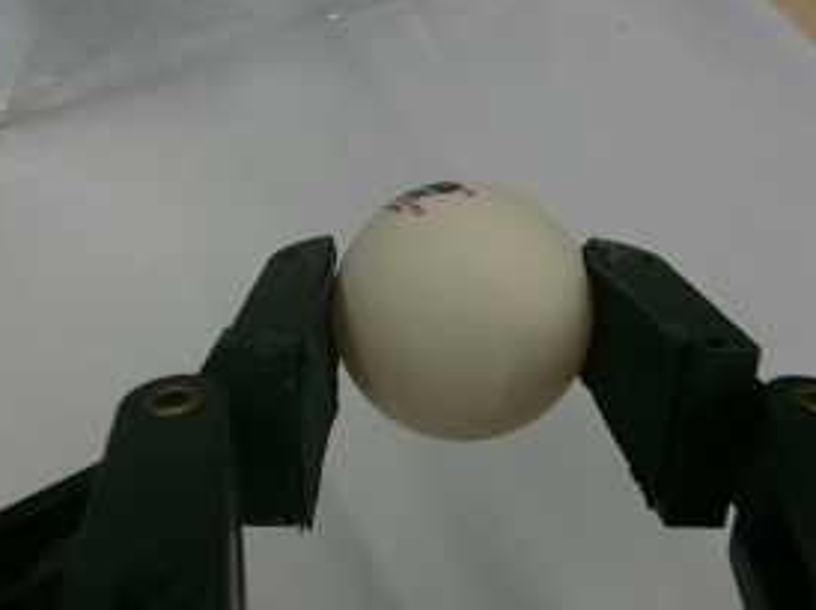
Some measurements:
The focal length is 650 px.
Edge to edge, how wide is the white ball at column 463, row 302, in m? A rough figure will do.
0.03 m
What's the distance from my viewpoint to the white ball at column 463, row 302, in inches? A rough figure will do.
3 in
